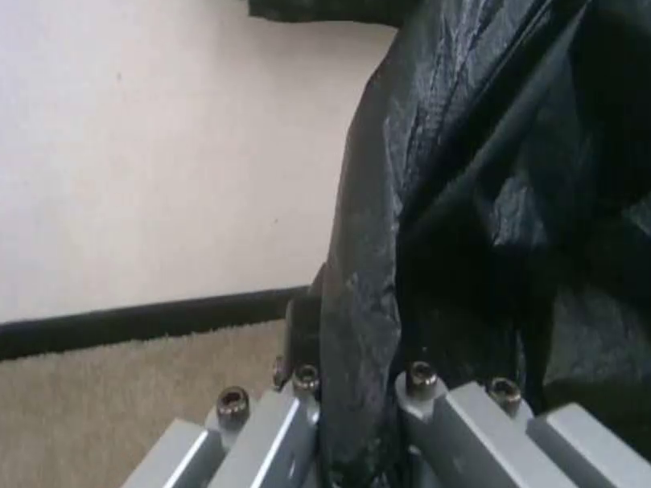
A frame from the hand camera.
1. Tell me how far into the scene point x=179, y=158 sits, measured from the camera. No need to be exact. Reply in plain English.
Around 0.48 m.
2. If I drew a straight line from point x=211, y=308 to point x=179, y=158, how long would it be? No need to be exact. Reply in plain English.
It comes to 0.22 m.
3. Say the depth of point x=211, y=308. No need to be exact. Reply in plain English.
About 0.63 m from the camera.
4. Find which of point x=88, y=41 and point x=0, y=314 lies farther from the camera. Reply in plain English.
Farther: point x=0, y=314
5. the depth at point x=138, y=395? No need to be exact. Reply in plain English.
Estimated at 0.56 m.
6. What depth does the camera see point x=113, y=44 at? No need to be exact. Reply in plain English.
It's about 0.39 m away.
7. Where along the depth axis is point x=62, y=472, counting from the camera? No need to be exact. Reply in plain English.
The depth is 0.48 m.
